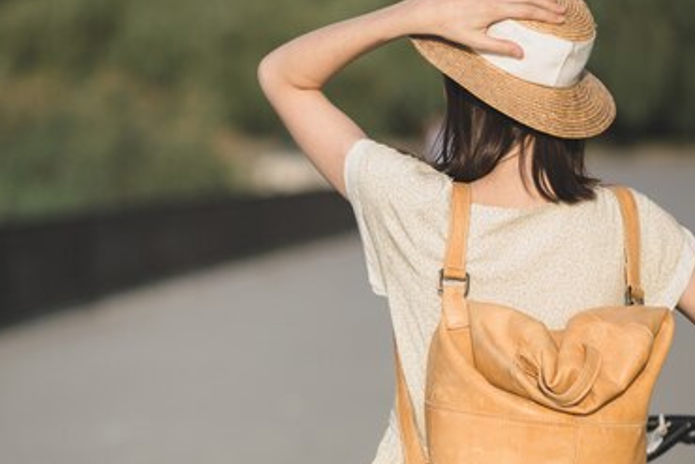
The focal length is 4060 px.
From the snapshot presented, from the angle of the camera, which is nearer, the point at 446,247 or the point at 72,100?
the point at 446,247

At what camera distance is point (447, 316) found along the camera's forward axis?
5.27 meters

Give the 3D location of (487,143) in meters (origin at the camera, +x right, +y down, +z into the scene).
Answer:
(0.19, -0.12, 5.63)

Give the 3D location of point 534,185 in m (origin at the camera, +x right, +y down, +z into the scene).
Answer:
(0.26, -0.07, 5.64)

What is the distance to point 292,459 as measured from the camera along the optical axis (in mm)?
19462

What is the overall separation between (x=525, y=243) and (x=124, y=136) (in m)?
50.5

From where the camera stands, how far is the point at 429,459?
5.51 meters

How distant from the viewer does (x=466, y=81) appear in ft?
18.0

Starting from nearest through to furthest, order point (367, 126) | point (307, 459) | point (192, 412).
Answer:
point (307, 459) → point (192, 412) → point (367, 126)

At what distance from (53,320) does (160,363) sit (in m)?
7.23

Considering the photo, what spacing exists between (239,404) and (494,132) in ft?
59.0

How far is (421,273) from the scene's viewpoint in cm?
562

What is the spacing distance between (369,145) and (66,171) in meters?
46.8

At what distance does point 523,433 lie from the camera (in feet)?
16.9

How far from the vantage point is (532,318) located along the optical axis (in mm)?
5209

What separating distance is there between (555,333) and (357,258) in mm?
47368

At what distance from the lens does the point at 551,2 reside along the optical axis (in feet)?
17.9

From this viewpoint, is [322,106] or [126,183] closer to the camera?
[322,106]

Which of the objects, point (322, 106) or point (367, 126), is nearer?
point (322, 106)

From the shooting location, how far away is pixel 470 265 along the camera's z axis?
5527 millimetres

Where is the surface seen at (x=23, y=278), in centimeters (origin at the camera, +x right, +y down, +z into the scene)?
(-275, 40, 3454)

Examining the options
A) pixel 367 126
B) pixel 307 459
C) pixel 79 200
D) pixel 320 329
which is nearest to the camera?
pixel 307 459

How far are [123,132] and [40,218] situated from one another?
1990cm
